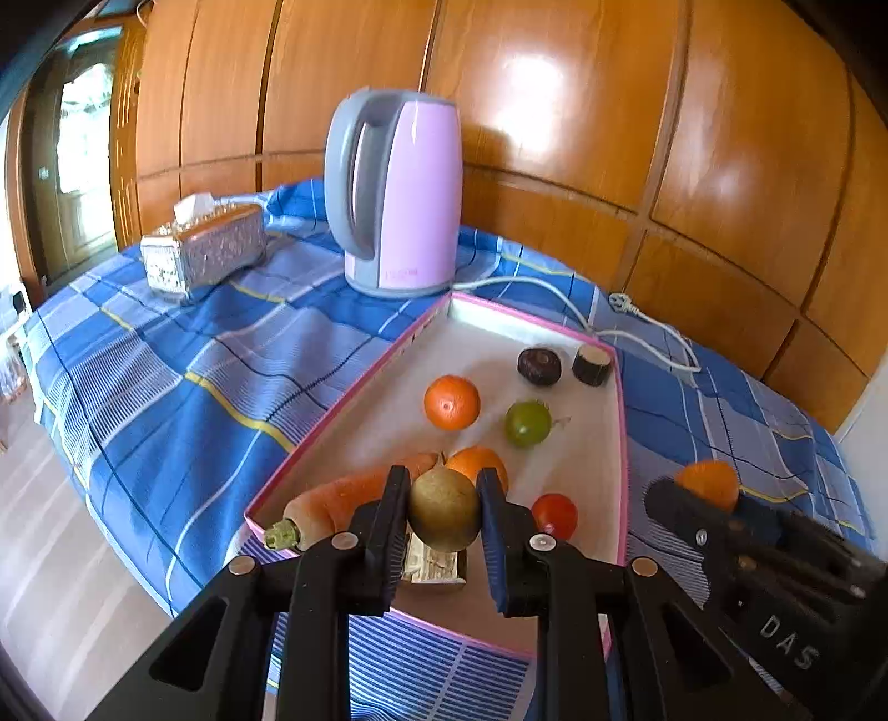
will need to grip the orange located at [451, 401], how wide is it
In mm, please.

37 mm.

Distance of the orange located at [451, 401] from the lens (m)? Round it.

0.22 m.

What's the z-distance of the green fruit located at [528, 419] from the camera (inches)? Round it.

9 in.

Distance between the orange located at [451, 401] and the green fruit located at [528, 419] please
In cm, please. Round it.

5 cm.

